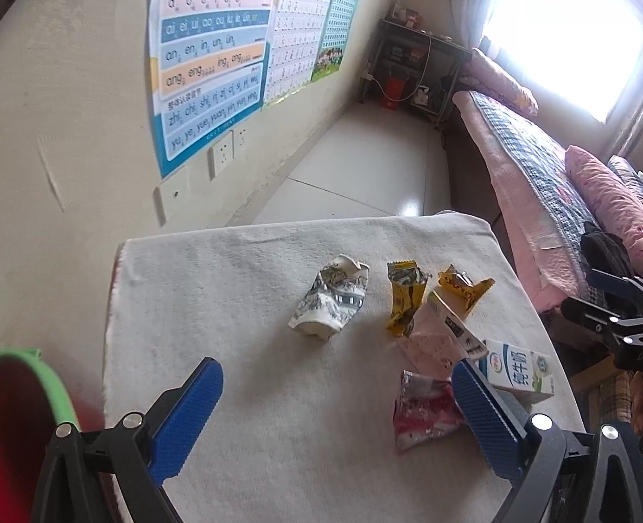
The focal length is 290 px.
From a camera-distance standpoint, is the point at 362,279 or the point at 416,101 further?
the point at 416,101

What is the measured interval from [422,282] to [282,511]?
23.4cm

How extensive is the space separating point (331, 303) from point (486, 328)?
0.670 ft

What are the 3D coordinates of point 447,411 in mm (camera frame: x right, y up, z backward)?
(110, -131, -209)

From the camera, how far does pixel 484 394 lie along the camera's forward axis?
2.91 inches

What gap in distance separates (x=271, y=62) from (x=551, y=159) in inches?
43.97

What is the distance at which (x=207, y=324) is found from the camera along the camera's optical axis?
24.4 cm

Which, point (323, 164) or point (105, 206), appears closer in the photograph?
point (105, 206)

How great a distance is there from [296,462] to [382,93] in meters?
2.32

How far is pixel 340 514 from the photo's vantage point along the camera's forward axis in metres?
0.16

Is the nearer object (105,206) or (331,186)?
(105,206)

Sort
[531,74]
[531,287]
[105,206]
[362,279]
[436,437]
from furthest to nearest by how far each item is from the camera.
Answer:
[531,74]
[531,287]
[105,206]
[362,279]
[436,437]

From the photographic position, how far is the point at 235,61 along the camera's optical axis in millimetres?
476

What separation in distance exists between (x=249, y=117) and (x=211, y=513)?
2.523ft

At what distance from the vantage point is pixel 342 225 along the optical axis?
0.35 meters

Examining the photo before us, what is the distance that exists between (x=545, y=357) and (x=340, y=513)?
0.27 metres

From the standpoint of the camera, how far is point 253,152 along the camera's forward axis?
78.3cm

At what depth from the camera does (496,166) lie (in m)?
0.76

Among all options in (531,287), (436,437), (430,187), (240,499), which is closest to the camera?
(240,499)

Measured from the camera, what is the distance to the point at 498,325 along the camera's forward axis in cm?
30.1

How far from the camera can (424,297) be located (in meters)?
0.31

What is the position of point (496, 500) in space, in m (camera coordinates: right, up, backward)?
(0.170, -0.232, -0.164)

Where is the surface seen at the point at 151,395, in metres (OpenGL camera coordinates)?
(-0.147, -0.109, -0.190)
